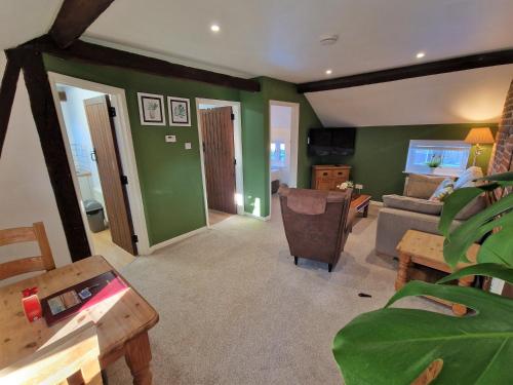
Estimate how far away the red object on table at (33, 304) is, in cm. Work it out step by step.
Edges: (27, 288), (34, 321)
Real span ≈ 14.9 cm
Apparent span = sqrt((34 - 27)^2 + (321 - 288)^2) = 34 px
Focal length ≈ 230 px
Depth = focal length * real span / apparent span = 230 * 14.9 / 34 = 100.8 cm
